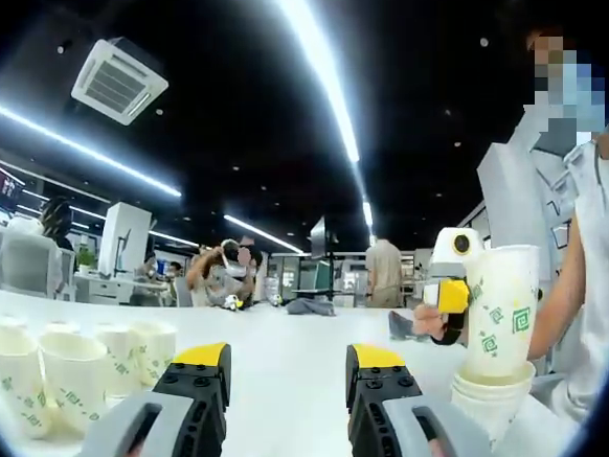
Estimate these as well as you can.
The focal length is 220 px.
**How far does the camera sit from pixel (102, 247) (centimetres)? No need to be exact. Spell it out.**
three hundred ninety centimetres

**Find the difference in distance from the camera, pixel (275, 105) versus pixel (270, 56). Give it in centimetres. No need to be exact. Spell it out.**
sixty-one centimetres

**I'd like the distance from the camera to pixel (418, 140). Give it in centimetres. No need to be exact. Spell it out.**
two hundred forty-six centimetres

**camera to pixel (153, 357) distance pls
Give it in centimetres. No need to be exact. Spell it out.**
nineteen centimetres

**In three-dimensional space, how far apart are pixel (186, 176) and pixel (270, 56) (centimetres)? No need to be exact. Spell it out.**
two hundred sixty-two centimetres

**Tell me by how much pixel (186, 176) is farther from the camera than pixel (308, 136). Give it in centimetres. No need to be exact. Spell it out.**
seventy-five centimetres

